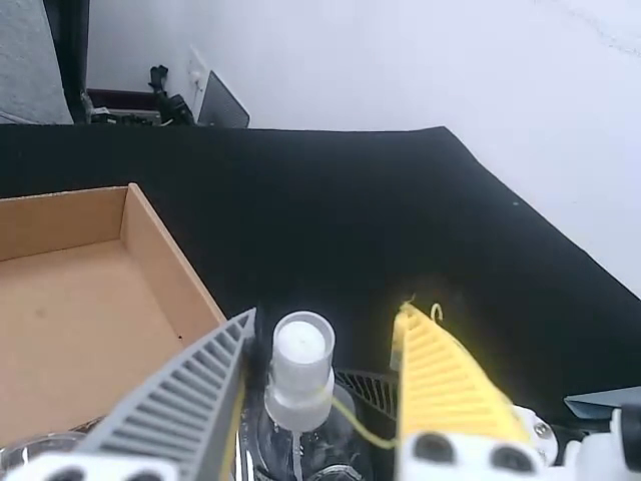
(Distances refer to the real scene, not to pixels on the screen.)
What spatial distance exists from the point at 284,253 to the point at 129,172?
6.78 inches

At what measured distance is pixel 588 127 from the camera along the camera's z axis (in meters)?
0.756

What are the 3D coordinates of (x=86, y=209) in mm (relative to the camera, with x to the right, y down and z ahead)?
(-166, -18, 338)

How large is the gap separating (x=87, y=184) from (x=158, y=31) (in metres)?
1.708

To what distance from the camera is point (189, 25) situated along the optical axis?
1.687 meters

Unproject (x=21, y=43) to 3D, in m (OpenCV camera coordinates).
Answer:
(-0.365, -0.241, 0.574)

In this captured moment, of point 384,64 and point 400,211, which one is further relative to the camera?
point 384,64

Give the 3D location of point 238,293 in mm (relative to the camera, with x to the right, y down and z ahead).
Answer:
(-58, 47, 366)

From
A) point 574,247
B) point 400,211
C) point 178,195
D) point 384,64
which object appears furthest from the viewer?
point 384,64

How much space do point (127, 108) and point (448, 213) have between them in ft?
5.898

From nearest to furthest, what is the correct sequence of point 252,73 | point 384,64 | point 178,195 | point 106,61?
point 178,195 → point 384,64 → point 252,73 → point 106,61

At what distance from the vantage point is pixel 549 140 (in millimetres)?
803

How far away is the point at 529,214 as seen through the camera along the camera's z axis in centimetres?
73.8

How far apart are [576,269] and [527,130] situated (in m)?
0.290

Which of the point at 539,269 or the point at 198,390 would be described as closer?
the point at 198,390

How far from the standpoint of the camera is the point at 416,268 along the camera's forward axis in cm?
50.6

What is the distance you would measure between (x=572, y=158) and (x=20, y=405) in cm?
83.8

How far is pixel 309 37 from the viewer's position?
1204 mm

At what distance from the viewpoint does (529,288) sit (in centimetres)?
57.6

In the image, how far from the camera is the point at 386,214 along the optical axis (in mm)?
552

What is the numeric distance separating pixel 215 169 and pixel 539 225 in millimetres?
520

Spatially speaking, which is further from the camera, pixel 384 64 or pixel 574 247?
pixel 384 64

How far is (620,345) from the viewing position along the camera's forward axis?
0.553 meters
